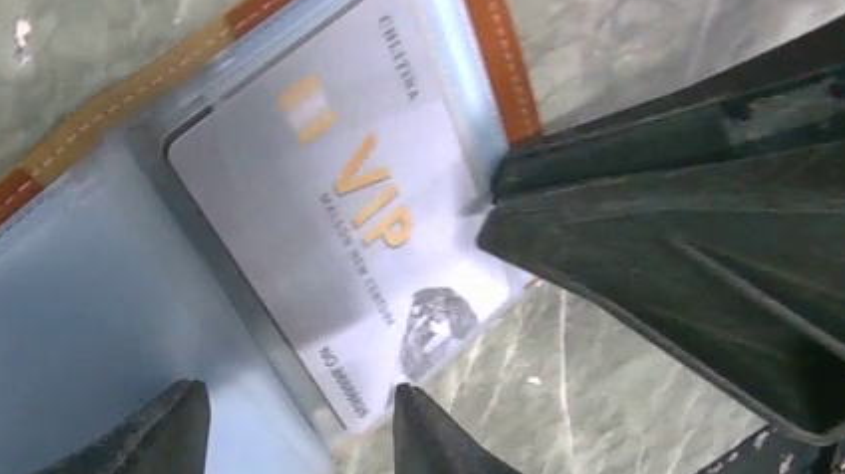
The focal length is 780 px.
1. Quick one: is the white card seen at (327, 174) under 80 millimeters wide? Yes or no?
Yes
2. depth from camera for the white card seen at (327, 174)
16 centimeters
